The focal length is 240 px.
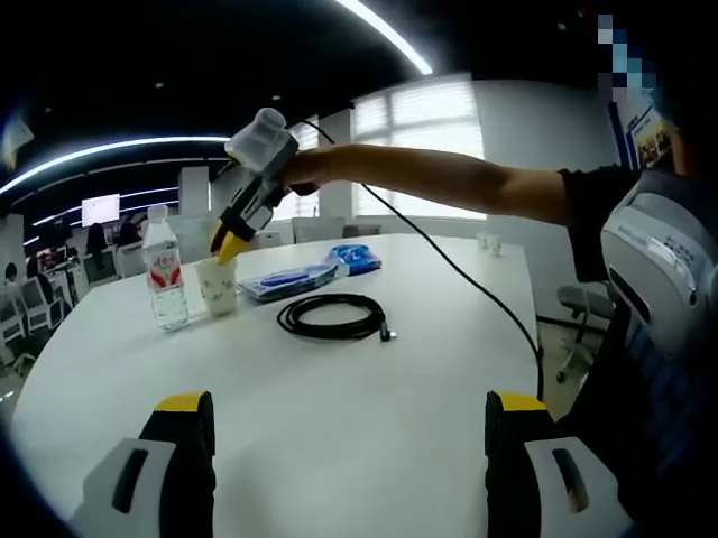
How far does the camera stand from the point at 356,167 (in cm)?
27.8

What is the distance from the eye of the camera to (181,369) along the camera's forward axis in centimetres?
18.2

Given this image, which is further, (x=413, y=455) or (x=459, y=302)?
(x=459, y=302)

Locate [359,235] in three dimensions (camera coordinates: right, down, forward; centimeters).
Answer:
(3.9, -54.8, 261.8)

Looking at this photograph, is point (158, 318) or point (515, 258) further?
point (515, 258)

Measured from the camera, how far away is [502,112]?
5.191ft

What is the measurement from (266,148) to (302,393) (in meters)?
0.251

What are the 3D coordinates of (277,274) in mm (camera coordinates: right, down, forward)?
(-192, -27, 561)

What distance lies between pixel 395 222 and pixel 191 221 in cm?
220.8

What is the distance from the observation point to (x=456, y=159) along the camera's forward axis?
26.0 cm

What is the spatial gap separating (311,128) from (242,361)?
13.215ft

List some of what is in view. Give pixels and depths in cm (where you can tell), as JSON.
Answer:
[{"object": "paper cup", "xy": [218, 287], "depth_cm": 30.6}, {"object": "blue packet", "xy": [294, 280], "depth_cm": 44.2}, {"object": "round white table", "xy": [381, 437], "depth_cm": 12.9}, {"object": "upright water bottle", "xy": [165, 275]}, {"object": "coiled black cable", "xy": [333, 316]}]

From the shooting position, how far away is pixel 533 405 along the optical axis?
0.072 meters

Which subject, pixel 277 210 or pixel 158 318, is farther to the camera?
pixel 277 210

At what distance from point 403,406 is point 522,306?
30.5 cm

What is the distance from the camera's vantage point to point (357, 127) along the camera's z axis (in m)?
2.711

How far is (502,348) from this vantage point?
0.219 meters

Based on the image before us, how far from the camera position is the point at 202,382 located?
0.554 feet
